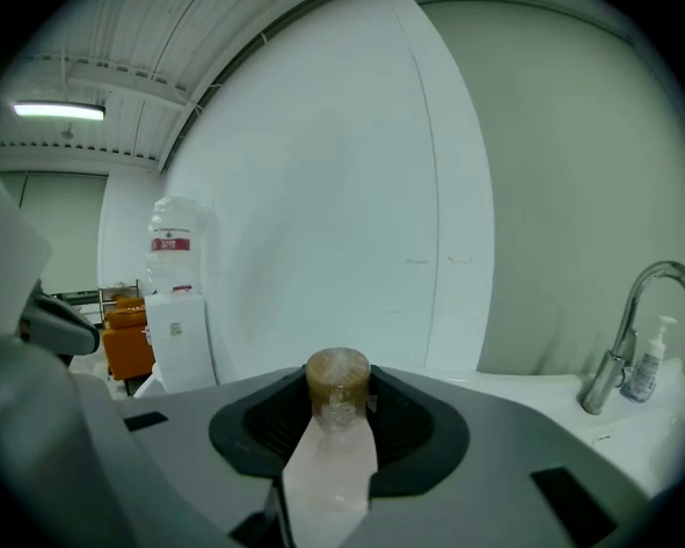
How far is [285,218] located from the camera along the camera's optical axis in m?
0.445

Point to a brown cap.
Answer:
(337, 388)

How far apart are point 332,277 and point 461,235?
261 millimetres

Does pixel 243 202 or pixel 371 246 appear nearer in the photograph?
pixel 371 246

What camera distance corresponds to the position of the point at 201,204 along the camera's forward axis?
2.392 feet

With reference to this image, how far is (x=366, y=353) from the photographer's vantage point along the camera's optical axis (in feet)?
1.125

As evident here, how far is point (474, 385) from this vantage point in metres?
0.231

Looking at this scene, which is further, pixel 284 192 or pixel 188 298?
pixel 188 298

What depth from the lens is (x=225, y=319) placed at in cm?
65.3

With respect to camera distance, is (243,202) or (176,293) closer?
(243,202)

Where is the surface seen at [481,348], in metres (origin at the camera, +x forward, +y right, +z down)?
(0.238, 0.236, 0.124)

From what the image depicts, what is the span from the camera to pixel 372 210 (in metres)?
0.328

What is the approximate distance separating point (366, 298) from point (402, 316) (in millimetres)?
77

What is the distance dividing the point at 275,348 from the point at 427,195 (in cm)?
54.9

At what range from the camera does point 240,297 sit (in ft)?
1.881

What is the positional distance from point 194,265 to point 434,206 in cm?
104.1

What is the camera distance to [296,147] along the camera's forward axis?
424 millimetres

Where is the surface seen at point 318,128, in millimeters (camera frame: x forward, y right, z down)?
(386, -62, -388)
